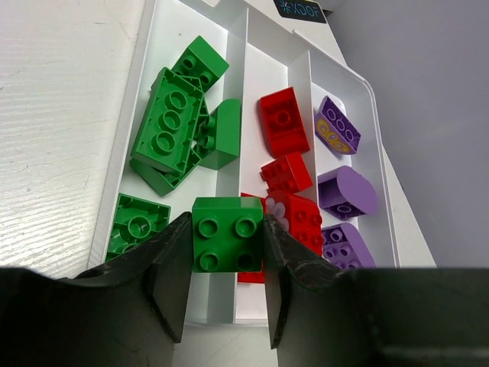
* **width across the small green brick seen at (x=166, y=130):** 33 millimeters
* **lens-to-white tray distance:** 321 millimeters
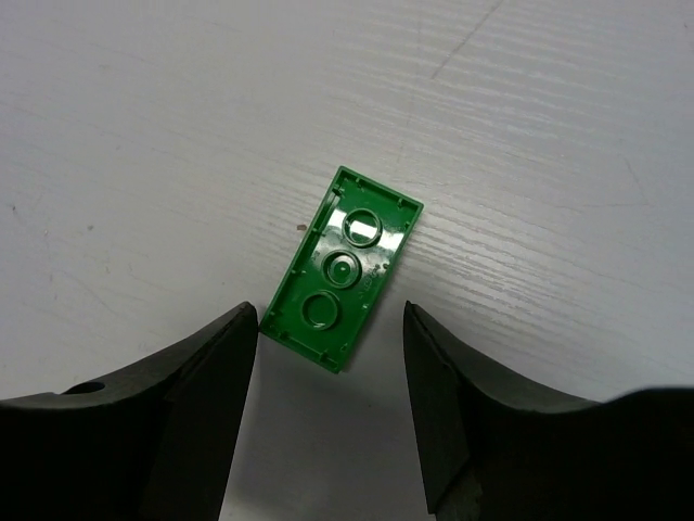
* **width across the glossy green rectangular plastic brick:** 32 millimeters
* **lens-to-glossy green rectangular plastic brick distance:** 150 millimeters
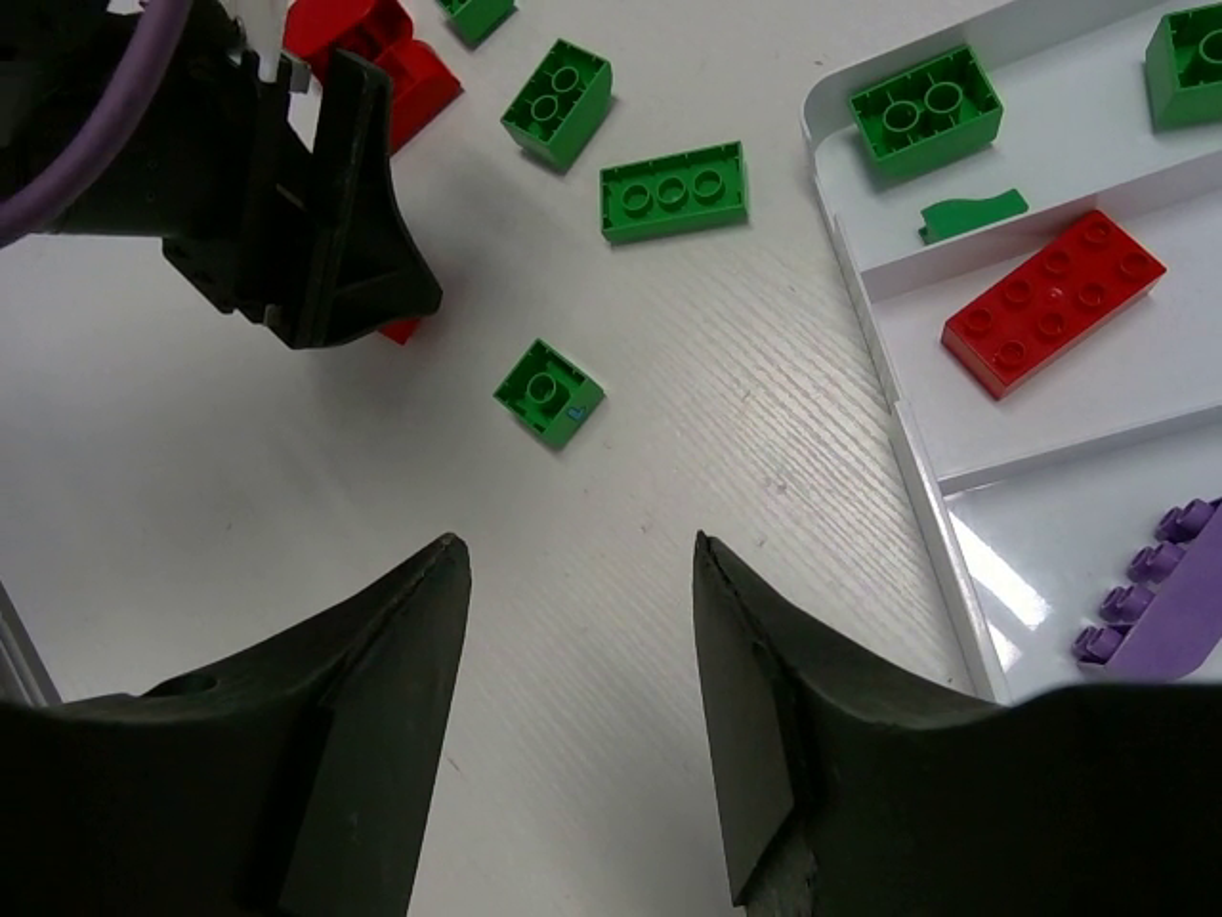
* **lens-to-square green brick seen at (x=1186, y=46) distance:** 269 millimeters
